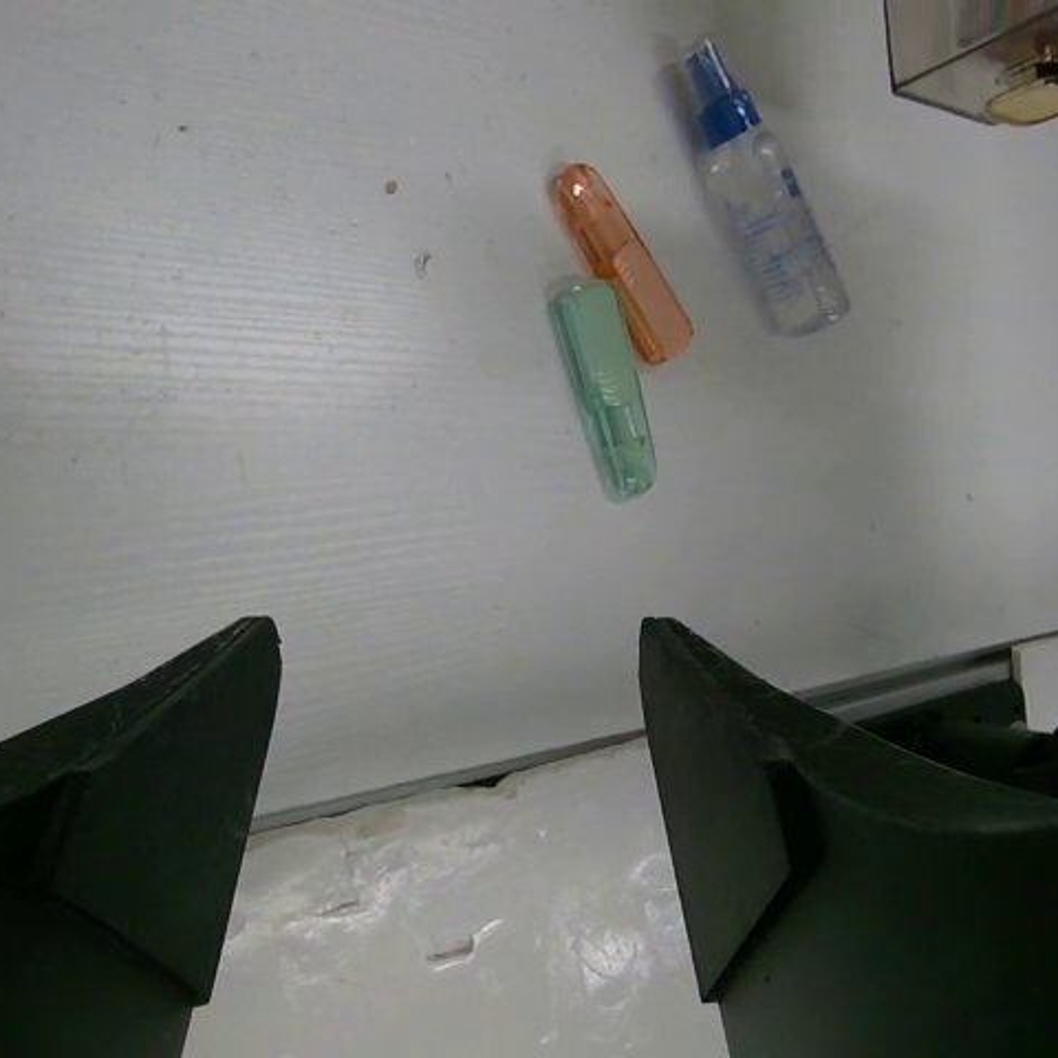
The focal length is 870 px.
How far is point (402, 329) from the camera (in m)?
0.30
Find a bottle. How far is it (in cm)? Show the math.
Location: (752, 181)
Opposite edges: (692, 50), (819, 327)
Apparent size = √((819 - 692)² + (327 - 50)²) = 305 px
Actual size ≈ 12.8 cm
Depth = focal length · actual size / apparent size = 870 · 12.8 / 305 = 36.5 cm
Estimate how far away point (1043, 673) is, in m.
0.51
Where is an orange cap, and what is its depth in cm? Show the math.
Location: (609, 243)
Opposite edges: (567, 168), (675, 355)
Apparent size = √((675 - 567)² + (355 - 168)²) = 216 px
Actual size ≈ 8.4 cm
Depth = focal length · actual size / apparent size = 870 · 8.4 / 216 = 33.8 cm
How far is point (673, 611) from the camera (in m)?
0.36
